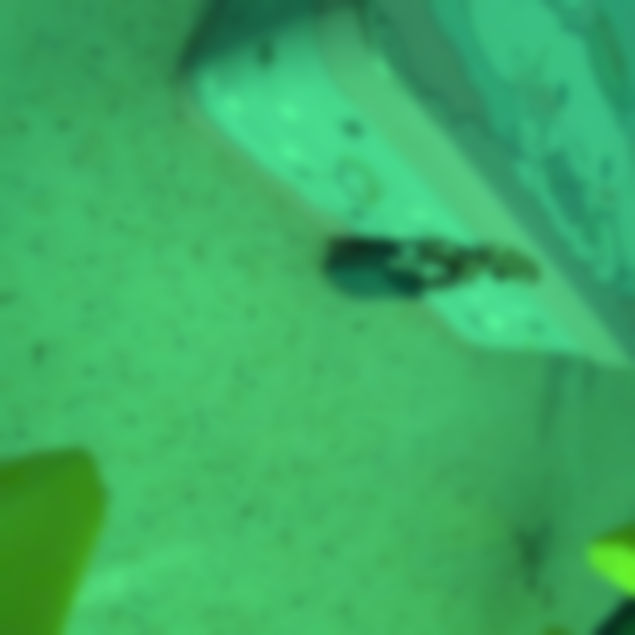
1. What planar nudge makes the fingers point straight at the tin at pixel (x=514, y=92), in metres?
0.028 right and 0.042 up
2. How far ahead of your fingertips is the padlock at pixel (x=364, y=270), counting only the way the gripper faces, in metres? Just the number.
0.101
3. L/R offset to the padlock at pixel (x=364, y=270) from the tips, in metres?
0.011 left
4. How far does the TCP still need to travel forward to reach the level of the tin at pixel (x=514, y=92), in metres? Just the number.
0.087
